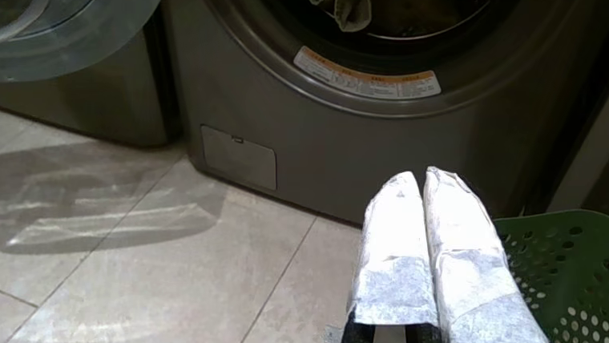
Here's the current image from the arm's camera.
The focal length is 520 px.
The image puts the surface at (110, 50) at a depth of 83 cm.
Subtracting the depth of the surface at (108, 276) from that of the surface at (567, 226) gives -27 cm.
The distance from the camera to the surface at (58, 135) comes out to 123 cm.
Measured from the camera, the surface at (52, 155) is 118 cm away.
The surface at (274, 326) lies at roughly 90 cm from the camera.
